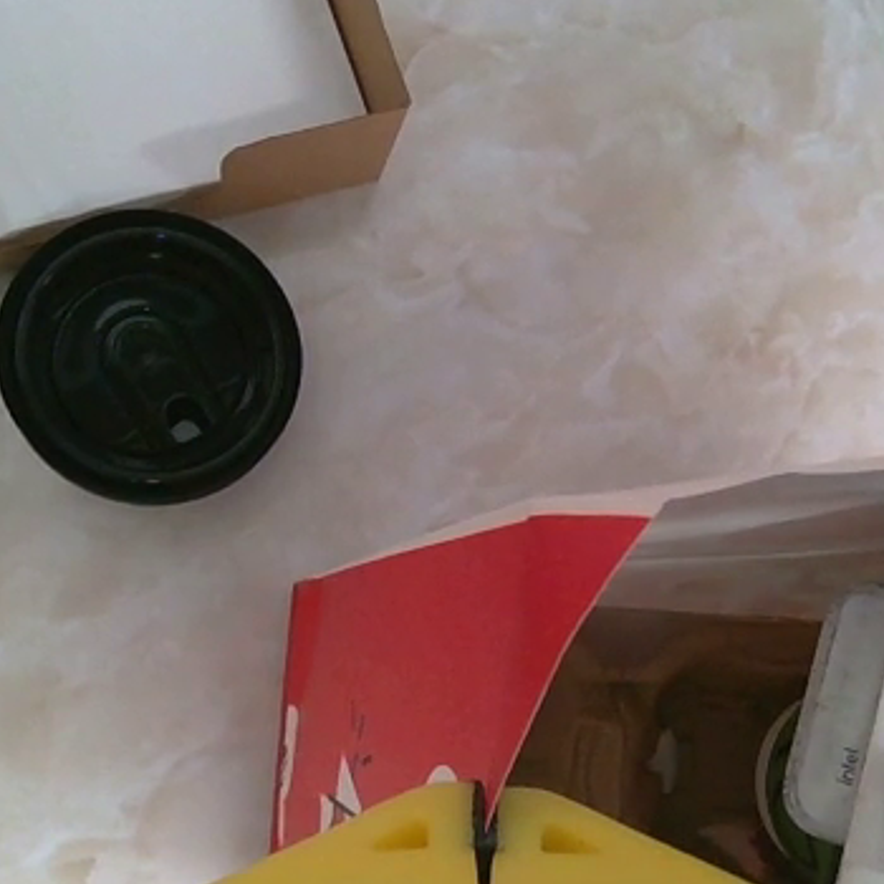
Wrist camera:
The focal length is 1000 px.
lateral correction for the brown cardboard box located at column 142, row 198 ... left
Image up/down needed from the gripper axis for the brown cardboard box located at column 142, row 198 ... up
